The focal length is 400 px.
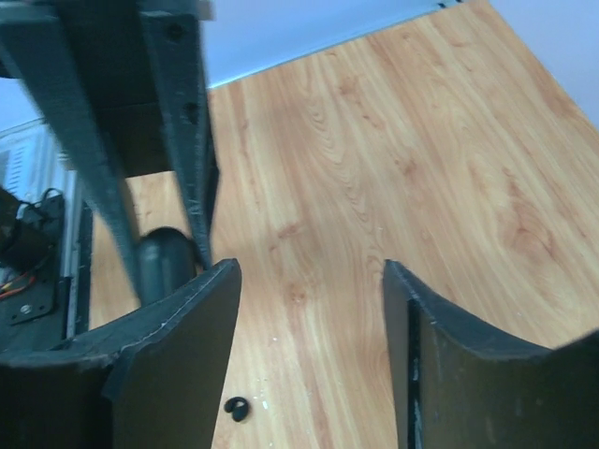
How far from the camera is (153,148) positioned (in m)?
0.217

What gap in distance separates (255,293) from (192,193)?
0.333 metres

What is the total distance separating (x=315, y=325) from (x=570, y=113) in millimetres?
436

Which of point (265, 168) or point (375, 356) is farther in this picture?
point (265, 168)

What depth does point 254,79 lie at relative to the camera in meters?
0.692

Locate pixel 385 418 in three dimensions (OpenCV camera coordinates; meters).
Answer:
(0.087, 0.196, 0.401)

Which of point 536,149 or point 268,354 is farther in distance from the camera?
point 536,149

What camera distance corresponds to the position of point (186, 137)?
0.588ft

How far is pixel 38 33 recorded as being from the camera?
0.148 metres

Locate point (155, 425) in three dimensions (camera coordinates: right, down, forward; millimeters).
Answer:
(-27, 38, 78)

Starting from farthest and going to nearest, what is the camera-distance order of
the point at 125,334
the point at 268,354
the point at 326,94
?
the point at 326,94, the point at 268,354, the point at 125,334

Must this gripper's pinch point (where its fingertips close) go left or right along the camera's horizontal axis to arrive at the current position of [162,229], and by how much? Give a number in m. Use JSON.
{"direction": "left", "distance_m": 0.063}

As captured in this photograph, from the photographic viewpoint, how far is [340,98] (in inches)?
24.56

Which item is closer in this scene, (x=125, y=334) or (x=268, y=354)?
(x=125, y=334)

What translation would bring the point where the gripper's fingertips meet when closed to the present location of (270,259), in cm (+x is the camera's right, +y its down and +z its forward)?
(-3.9, 2.8, 36.9)

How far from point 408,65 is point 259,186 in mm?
307

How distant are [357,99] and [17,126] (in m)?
0.638

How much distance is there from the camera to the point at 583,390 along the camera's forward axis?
0.036 metres

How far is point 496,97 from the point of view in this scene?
1.817 feet

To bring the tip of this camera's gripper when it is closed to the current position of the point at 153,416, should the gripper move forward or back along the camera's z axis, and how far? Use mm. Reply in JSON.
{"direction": "back", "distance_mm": 72}

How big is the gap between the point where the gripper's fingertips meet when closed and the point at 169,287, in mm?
61

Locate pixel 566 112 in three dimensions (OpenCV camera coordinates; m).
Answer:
(0.359, -0.150, 0.515)

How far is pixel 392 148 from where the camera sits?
0.556 m

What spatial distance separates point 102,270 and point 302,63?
1.491ft

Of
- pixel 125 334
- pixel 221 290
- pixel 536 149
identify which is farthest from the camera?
pixel 536 149

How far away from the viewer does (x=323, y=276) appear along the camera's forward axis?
490 mm

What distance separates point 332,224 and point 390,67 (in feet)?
0.959
